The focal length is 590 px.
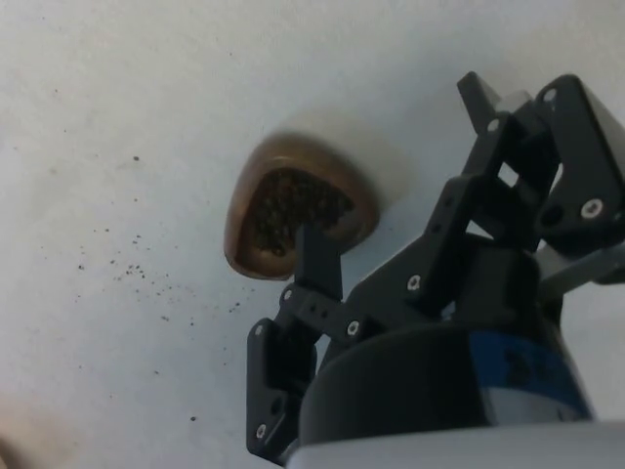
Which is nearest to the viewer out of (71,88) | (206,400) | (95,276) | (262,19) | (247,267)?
(262,19)

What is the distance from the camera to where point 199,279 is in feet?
1.219

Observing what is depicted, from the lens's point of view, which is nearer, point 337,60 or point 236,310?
point 337,60

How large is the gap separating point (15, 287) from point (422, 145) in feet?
0.883

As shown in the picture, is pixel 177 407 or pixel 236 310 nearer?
pixel 236 310

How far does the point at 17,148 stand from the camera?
315 millimetres

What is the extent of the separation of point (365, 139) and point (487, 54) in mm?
69

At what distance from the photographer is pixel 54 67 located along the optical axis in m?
0.285

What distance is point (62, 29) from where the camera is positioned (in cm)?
27.3

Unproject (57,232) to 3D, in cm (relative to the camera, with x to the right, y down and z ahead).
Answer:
(-15.1, -0.8, 35.0)

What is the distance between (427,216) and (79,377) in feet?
0.924

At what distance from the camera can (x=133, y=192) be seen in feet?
1.084

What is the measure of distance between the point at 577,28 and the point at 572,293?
16.7 cm

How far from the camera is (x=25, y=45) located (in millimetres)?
279

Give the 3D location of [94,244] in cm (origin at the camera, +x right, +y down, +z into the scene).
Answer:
(-13.1, 0.0, 35.6)

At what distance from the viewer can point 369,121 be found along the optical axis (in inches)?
11.69

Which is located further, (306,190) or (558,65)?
(306,190)

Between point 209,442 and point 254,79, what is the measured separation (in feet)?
1.047

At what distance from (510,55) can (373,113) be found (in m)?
0.067

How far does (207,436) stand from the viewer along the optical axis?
48.3 centimetres

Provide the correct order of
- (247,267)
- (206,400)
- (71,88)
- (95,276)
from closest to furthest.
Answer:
(71,88) → (247,267) → (95,276) → (206,400)

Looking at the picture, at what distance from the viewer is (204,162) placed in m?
0.316

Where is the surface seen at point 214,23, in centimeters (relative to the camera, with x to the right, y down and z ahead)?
(-4.5, -9.9, 26.9)
